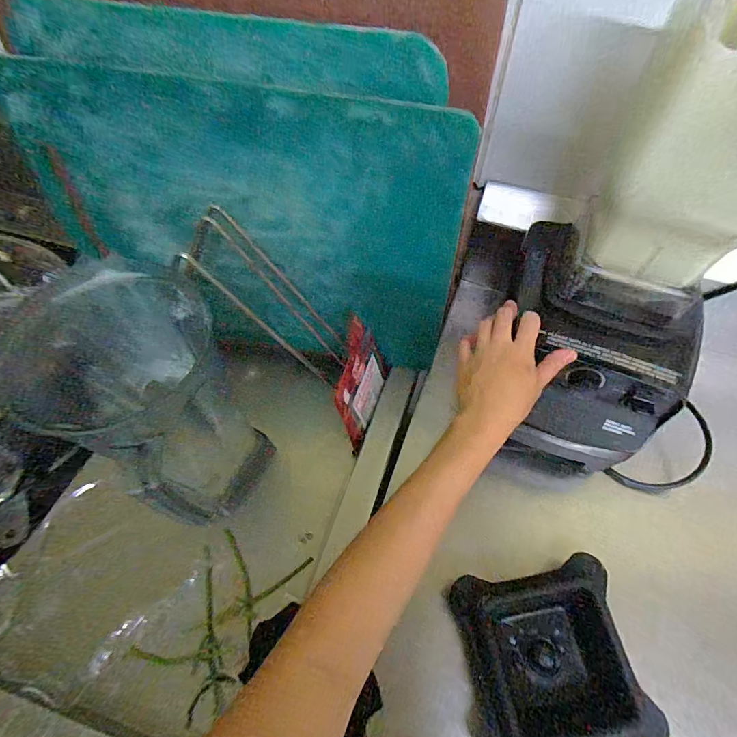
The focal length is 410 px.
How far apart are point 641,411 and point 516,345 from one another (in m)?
0.15

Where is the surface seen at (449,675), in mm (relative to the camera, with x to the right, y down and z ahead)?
(79, 295, 375)

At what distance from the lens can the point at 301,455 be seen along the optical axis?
564 millimetres

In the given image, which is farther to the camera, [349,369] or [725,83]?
[349,369]

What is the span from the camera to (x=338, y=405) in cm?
44.5

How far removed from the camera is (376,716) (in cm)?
35.9

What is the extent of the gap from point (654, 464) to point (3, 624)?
2.466 ft

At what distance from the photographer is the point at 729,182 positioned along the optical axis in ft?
0.82

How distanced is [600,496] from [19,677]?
0.66m

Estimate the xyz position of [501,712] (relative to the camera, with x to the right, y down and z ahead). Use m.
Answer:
(0.114, 0.294, 0.331)

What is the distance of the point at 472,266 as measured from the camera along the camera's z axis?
1.996 feet

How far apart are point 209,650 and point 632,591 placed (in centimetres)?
44.9

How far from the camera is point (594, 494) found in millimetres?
470

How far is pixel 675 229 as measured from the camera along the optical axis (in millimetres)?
293

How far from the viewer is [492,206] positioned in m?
0.53

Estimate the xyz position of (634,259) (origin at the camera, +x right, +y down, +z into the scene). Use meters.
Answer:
(0.219, -0.088, 0.328)

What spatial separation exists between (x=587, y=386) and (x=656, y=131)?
215mm

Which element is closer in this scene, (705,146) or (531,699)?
(705,146)

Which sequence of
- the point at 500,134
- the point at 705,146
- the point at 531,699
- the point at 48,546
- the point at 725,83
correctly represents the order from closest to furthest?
the point at 725,83 < the point at 705,146 < the point at 531,699 < the point at 48,546 < the point at 500,134

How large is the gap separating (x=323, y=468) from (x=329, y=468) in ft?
0.04

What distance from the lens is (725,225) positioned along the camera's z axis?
0.27 m

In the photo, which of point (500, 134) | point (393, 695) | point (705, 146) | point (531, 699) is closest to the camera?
point (705, 146)

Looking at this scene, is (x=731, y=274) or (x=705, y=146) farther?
(x=731, y=274)
